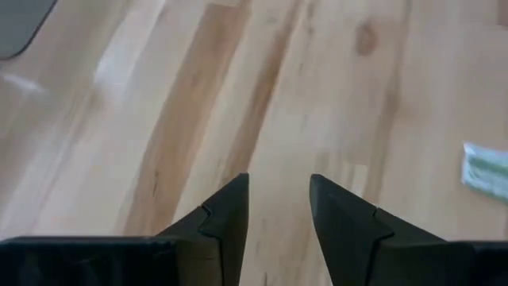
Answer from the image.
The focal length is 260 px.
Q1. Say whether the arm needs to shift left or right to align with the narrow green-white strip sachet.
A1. Right, I think.

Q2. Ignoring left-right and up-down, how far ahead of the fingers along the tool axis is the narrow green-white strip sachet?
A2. 0.074 m forward.

